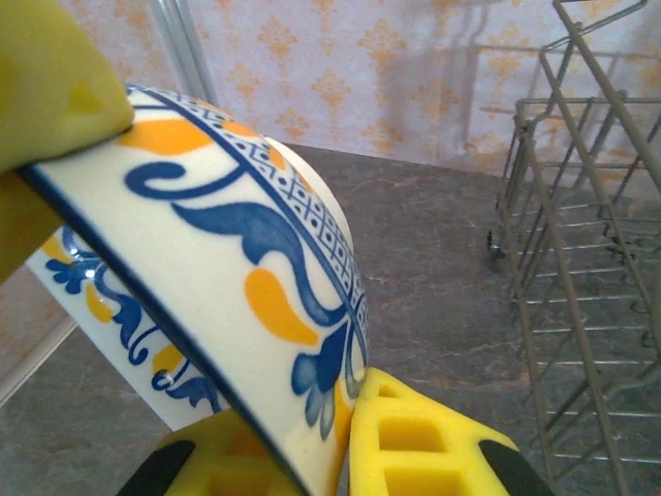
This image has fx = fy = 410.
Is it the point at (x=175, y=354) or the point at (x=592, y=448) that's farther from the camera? Depth comparison of the point at (x=175, y=354) and the point at (x=592, y=448): the farther is the point at (x=592, y=448).
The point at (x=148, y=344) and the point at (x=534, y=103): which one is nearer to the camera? In this photo, of the point at (x=148, y=344) and the point at (x=534, y=103), the one closer to the camera is the point at (x=148, y=344).
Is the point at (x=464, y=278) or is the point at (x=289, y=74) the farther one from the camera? Of the point at (x=464, y=278) and the point at (x=289, y=74), the one sitting further away is the point at (x=289, y=74).
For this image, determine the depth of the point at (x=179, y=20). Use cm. The scene depth at the point at (x=179, y=20) is 55 centimetres.
